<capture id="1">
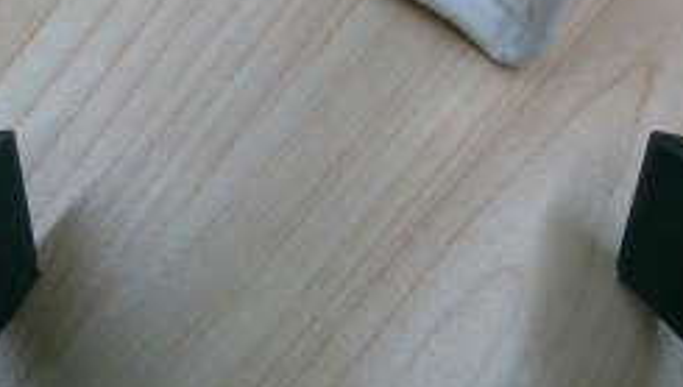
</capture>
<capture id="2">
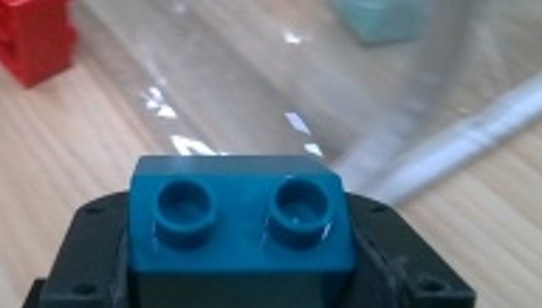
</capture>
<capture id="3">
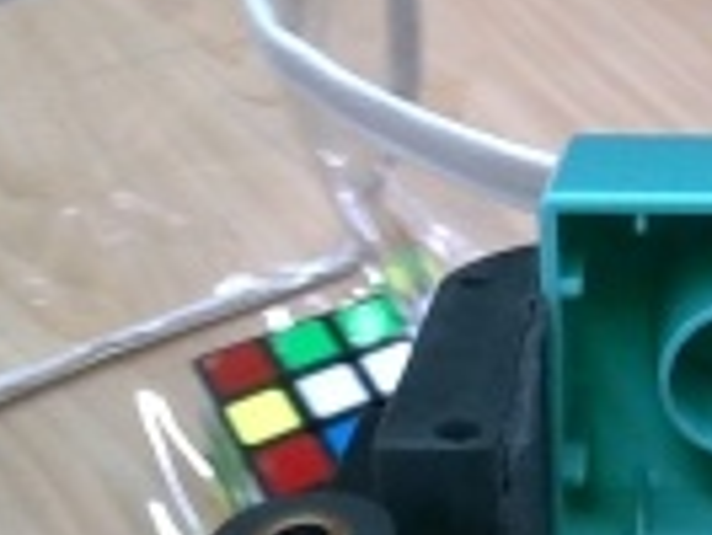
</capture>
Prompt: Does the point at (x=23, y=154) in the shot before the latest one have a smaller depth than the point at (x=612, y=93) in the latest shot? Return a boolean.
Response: True

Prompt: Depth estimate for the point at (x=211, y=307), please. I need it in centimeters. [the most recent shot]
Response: Roughly 41.0 cm

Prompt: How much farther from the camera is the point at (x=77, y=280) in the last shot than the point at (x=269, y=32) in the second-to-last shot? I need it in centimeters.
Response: 20.4 cm

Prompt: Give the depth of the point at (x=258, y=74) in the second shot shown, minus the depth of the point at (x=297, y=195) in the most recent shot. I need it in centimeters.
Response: -24.7 cm

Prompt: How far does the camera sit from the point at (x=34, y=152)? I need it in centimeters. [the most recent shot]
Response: Roughly 47.9 cm

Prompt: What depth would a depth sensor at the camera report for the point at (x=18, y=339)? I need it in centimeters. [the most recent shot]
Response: Roughly 41.1 cm

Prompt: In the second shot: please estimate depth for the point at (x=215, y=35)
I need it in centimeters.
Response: Roughly 22.0 cm

